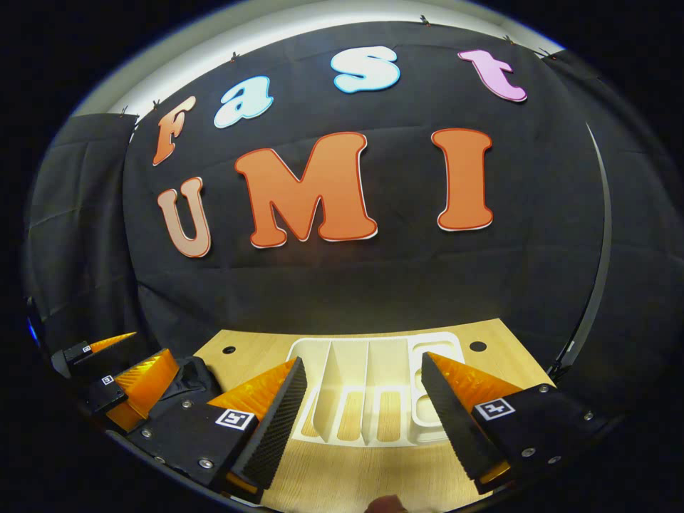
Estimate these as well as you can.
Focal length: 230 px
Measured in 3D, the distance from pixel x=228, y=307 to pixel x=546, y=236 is 110.4 cm.
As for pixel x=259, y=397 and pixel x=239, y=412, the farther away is pixel x=259, y=397.
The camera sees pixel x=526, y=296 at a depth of 54.6 cm.
